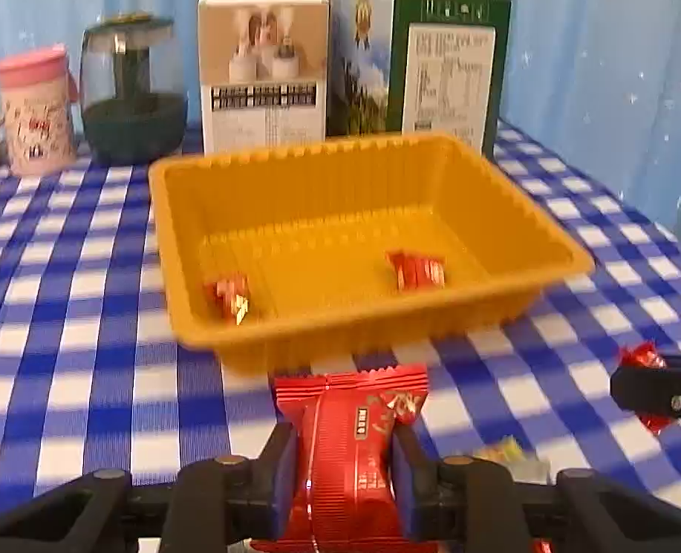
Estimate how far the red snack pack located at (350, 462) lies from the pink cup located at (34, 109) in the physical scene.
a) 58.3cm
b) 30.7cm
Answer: a) 58.3cm
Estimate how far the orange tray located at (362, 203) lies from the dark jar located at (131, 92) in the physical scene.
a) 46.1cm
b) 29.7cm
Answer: b) 29.7cm
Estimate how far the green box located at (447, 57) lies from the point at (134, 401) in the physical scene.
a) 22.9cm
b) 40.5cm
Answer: b) 40.5cm
